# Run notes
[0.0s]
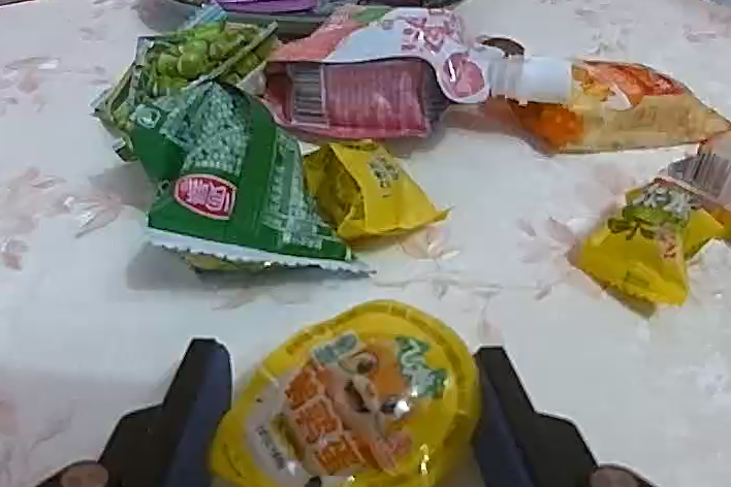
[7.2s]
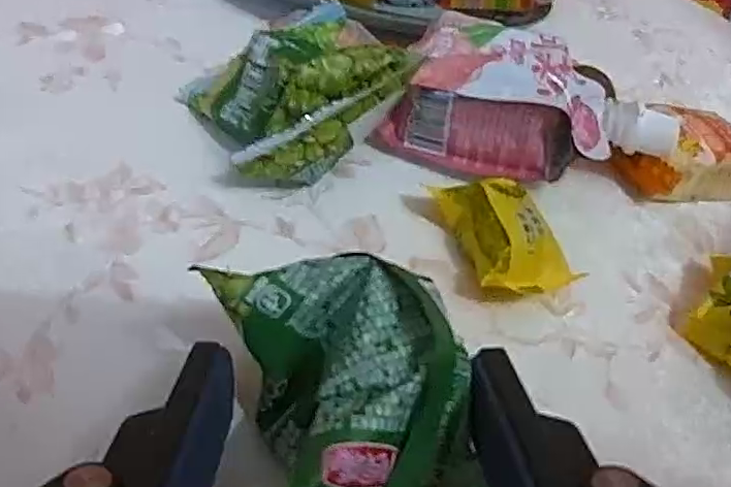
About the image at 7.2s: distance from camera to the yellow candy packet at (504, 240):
158 mm
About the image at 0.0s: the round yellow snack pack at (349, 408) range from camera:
104 mm
